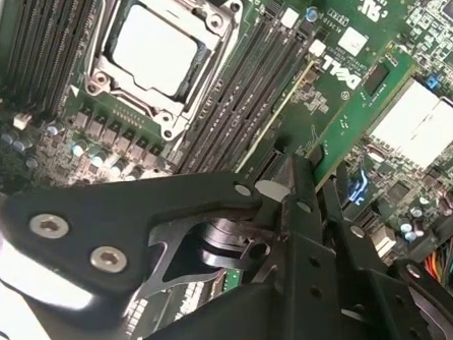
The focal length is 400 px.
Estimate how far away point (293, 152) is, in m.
0.274
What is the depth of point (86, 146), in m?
0.285
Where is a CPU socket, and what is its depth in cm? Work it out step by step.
Location: (163, 43)
Edges: (96, 27), (218, 75)
Span in the image = sqrt((218 - 96)^2 + (75 - 27)^2) = 131 px
Physical span ≈ 7.7 cm
Depth = focal length * physical span / span in the image = 400 * 7.7 / 131 = 23.5 cm
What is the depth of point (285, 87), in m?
0.249
